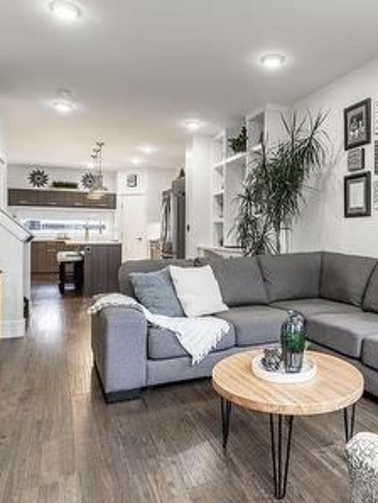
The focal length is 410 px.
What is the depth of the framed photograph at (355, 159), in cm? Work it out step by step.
Edge pixels: (355, 147), (355, 171)
True size ≈ 23.0 cm
Size in the image = 171 − 147 = 24 px
Distance from the camera = focal length × true size ÷ size in the image = 410 × 23.0 ÷ 24 = 392.9 cm
